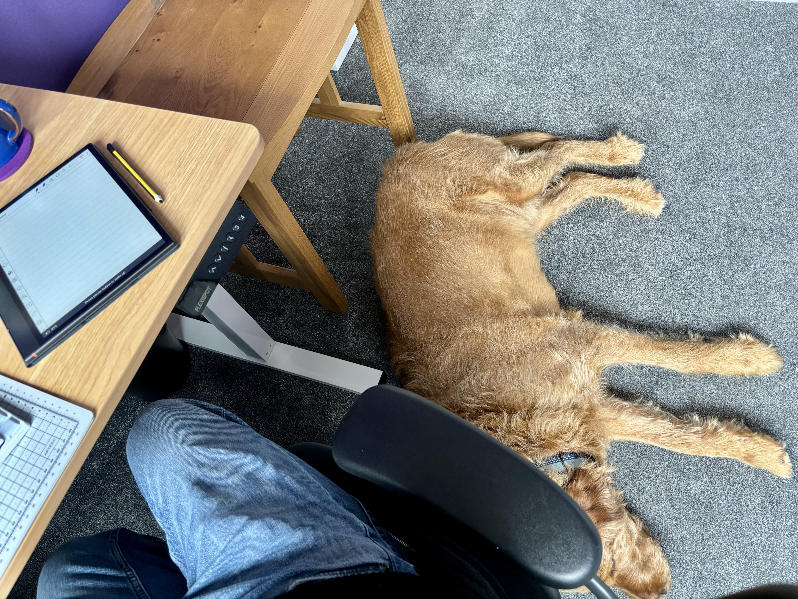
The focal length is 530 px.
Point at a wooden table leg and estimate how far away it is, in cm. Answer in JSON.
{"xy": [294, 243], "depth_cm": 80.2}
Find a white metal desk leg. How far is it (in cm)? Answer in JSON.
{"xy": [263, 347], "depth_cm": 93.0}
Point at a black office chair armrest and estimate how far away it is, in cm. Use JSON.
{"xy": [469, 483], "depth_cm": 47.1}
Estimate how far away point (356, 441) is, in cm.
49.8
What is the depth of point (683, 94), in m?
1.017
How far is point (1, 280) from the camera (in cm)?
51.0
